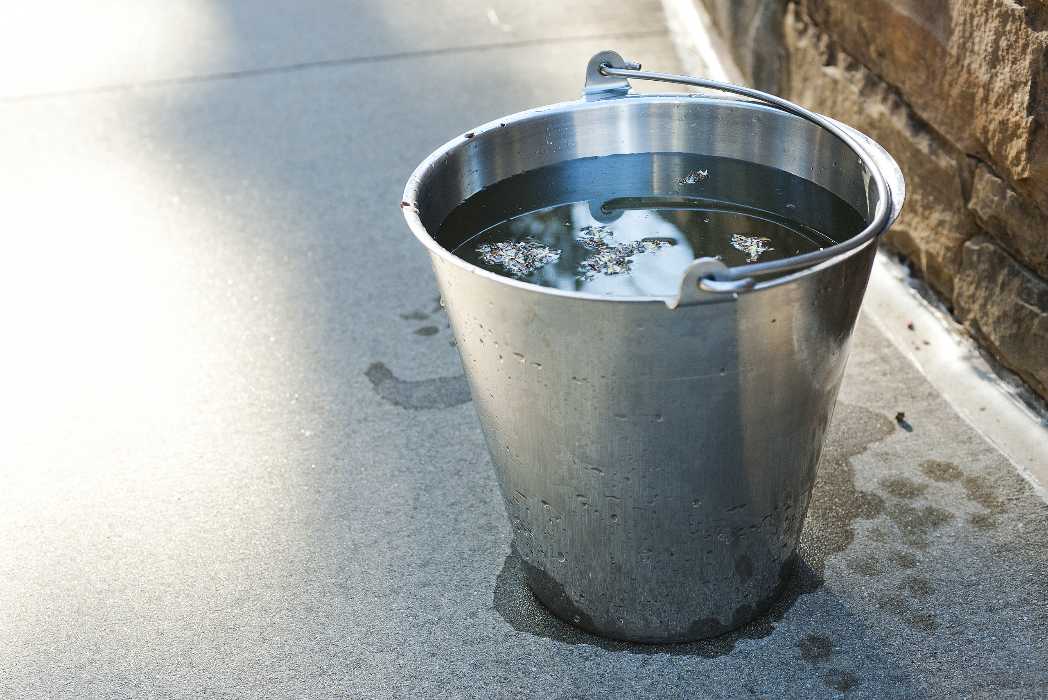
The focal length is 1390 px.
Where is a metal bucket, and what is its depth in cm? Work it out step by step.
Pixel: (657, 378)
Edges: (649, 638), (670, 77)
Size in pixels = sqrt((670 - 649)^2 + (638 - 77)^2) = 561 px
Actual size: about 32.9 cm
Depth = focal length * actual size / size in pixels = 1390 * 32.9 / 561 = 81.5 cm
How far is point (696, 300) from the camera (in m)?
0.725
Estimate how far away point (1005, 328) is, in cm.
108.3
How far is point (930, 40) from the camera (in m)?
1.104
